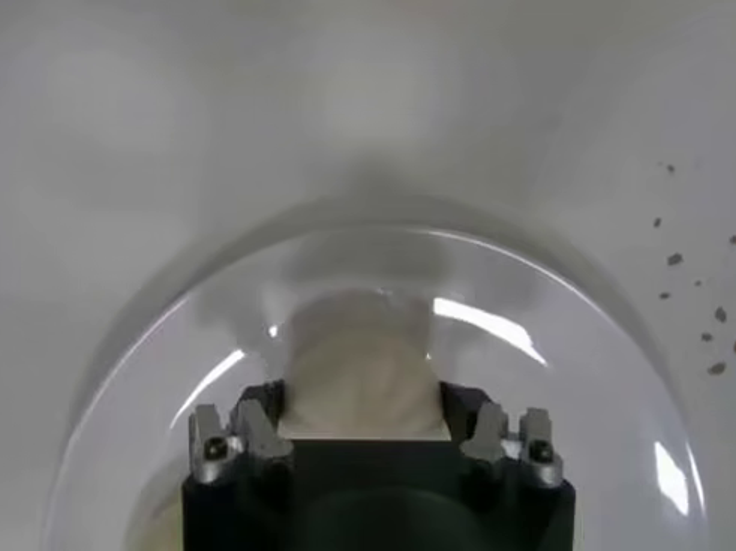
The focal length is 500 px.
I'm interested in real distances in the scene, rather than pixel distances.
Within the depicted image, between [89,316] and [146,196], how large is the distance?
0.066 metres

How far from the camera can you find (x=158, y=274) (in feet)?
0.802

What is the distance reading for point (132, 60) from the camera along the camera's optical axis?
246 millimetres

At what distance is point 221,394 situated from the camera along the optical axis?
0.780 ft

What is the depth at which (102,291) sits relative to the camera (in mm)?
241

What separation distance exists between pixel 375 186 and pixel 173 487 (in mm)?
181

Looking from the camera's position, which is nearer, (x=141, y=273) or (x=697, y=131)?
(x=141, y=273)

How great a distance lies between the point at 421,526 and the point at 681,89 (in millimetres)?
279

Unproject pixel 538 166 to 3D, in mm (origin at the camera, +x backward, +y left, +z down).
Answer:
(-273, -91, -58)

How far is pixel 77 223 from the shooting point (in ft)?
0.787

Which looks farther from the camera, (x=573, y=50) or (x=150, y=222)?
(x=573, y=50)

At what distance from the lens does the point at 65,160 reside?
0.240 m

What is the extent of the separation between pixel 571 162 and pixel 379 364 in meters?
0.153

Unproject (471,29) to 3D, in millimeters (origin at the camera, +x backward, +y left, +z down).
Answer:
(-269, -55, -132)

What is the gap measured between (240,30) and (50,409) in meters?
0.215

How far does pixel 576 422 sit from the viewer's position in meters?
0.263

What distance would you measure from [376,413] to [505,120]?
168 mm

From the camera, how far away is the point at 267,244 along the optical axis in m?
0.253

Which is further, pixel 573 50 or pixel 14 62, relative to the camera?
pixel 573 50

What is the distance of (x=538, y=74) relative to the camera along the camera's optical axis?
0.898ft

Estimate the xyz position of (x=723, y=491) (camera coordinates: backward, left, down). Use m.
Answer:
(-0.282, -0.195, 0.119)
